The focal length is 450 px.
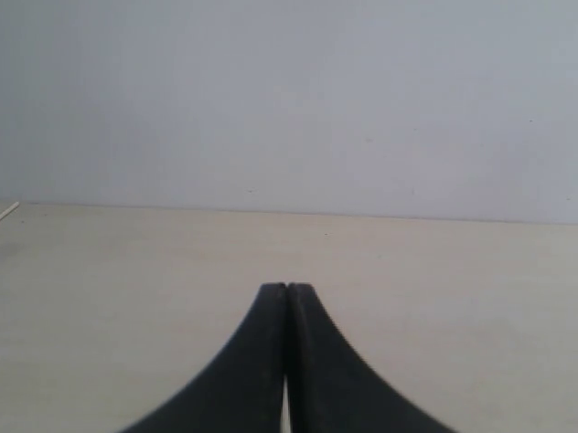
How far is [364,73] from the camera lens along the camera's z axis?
0.61 m

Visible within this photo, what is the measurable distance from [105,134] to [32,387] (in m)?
0.37

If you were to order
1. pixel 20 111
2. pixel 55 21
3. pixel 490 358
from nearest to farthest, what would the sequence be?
pixel 490 358
pixel 55 21
pixel 20 111

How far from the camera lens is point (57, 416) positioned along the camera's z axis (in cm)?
35.4

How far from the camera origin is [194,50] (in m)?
0.59

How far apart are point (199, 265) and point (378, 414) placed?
1.675 feet

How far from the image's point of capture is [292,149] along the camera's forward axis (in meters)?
0.66

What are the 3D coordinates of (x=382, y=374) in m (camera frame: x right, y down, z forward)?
(0.084, 0.141, 0.413)

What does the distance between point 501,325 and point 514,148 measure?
12.24 inches

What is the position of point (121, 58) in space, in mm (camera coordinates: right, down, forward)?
(-223, -210, 592)

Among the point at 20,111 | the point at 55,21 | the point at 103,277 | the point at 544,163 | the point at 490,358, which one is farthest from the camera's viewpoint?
the point at 544,163

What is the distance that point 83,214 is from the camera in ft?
2.19

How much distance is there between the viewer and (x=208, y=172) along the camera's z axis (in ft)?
2.21

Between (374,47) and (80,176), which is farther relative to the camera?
(80,176)

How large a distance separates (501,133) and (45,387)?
0.64m

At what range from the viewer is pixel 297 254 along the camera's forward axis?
596 millimetres

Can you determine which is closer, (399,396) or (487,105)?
(399,396)

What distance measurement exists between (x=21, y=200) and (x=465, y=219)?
2.270 ft

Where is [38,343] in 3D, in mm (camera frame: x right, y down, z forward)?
(-231, 117, 424)

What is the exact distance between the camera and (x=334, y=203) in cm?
70.9

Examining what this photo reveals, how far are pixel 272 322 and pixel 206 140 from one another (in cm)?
58.3

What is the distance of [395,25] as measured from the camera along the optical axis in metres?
0.59

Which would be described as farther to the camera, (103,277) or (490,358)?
(103,277)
